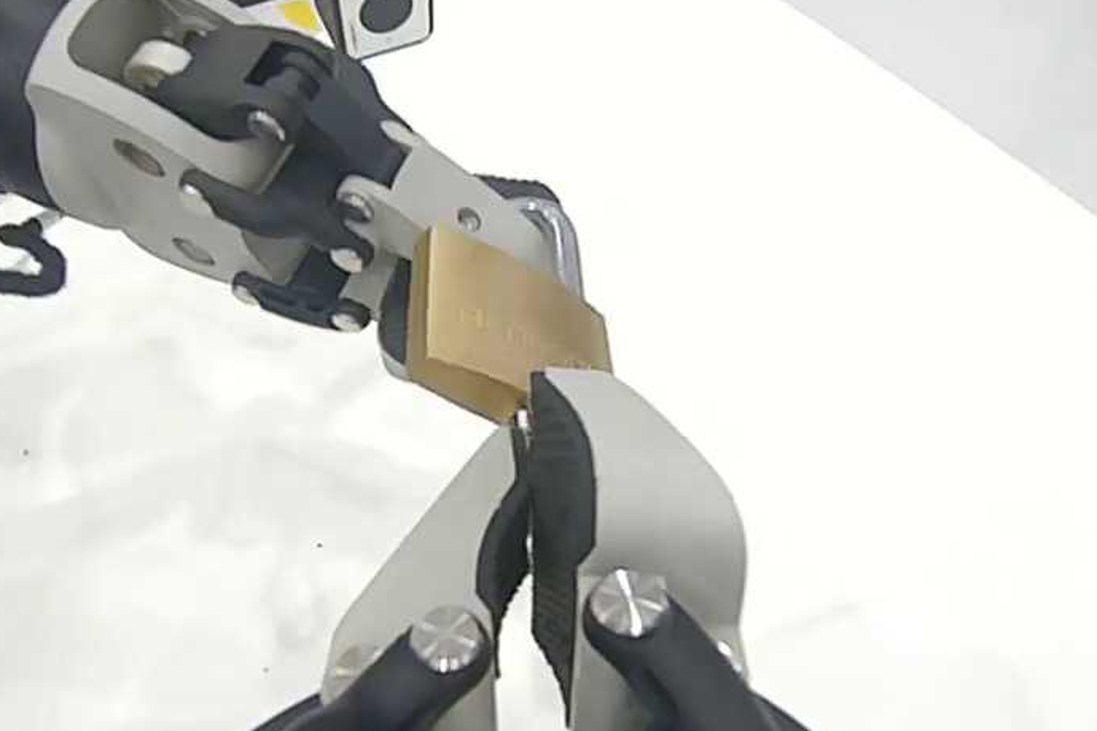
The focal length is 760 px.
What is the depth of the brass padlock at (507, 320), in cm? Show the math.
Actual span: about 3.8 cm
Opposite edges: (468, 410), (531, 266)
Apparent span = sqrt((531 - 468)^2 + (410 - 266)^2) = 157 px
Depth = focal length * actual span / apparent span = 760 * 3.8 / 157 = 18.4 cm
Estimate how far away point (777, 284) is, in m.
0.383
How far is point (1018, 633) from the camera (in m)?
0.292
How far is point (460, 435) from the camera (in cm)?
37.0
